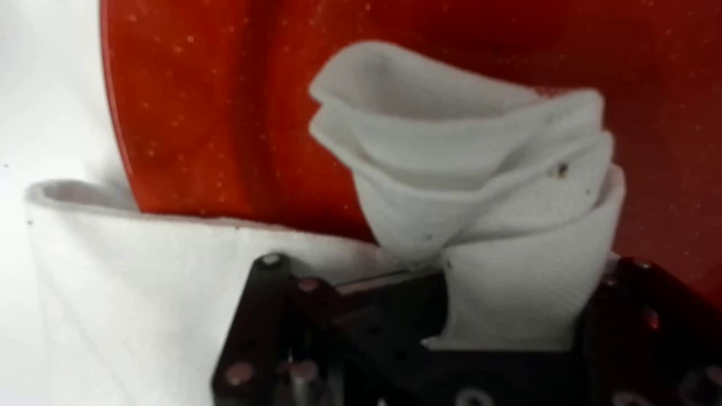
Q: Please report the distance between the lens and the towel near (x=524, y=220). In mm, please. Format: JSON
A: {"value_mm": 118}
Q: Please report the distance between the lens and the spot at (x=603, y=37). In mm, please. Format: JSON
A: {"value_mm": 130}
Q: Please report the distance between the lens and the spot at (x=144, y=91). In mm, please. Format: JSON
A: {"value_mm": 120}
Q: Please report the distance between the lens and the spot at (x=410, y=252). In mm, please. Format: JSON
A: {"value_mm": 135}
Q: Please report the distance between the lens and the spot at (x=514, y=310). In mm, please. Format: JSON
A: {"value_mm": 116}
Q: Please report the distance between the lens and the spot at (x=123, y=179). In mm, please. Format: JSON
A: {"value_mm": 169}
